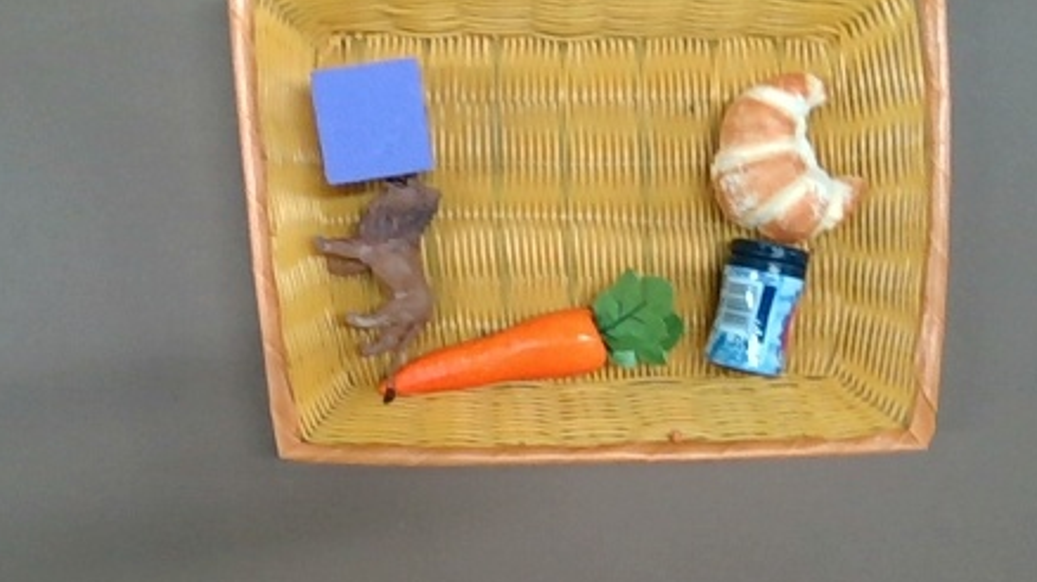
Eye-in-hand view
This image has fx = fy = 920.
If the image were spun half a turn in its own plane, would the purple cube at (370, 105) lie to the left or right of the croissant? right
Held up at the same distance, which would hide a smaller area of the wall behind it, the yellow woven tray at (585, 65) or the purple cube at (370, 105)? the purple cube
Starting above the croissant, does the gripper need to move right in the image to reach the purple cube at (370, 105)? no
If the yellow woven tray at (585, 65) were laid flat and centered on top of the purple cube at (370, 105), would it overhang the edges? yes
